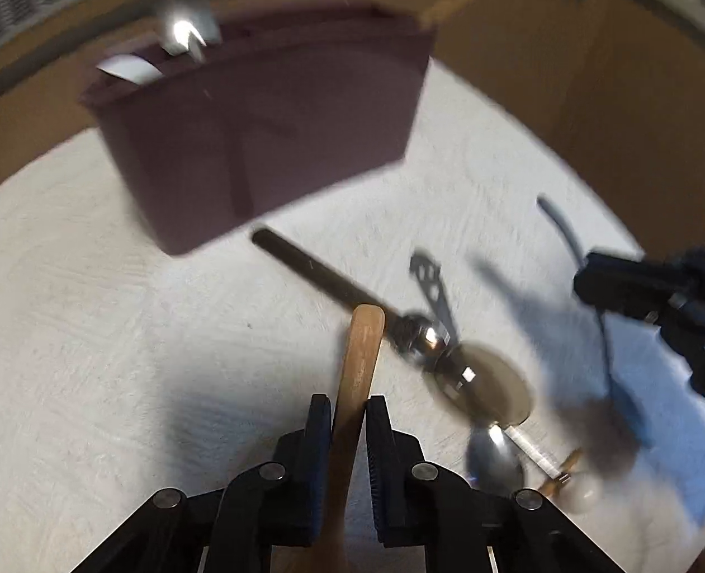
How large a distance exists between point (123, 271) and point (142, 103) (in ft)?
0.34

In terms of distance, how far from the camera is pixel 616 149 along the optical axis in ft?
1.79

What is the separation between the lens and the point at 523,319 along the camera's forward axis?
0.17 meters

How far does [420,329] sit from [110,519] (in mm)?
172

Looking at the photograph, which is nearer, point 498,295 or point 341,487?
point 341,487

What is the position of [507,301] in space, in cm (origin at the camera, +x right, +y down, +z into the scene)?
(8.6, 0.7, 17.7)

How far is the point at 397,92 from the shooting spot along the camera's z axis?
17.5cm

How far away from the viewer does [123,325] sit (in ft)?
0.49

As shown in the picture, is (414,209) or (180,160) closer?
(180,160)

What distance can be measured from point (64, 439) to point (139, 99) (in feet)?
0.52

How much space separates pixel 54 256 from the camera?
0.552ft

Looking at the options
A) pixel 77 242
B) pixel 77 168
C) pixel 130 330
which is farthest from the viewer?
pixel 77 168

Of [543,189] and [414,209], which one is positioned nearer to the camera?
[414,209]

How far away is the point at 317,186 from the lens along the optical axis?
0.20m

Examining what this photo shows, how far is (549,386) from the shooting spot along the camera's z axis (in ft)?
0.50

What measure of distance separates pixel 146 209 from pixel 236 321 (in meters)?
0.07

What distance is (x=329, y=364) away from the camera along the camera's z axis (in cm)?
15.1

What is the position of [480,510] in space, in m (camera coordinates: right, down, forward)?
(0.030, 0.051, 0.063)

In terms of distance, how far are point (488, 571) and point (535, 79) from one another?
733 mm

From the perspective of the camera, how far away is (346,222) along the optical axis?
197 mm

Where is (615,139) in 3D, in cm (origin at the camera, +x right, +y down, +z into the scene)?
(57.2, -33.5, 53.6)

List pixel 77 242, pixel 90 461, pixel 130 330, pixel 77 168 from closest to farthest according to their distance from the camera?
1. pixel 90 461
2. pixel 130 330
3. pixel 77 242
4. pixel 77 168

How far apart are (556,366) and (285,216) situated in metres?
0.17
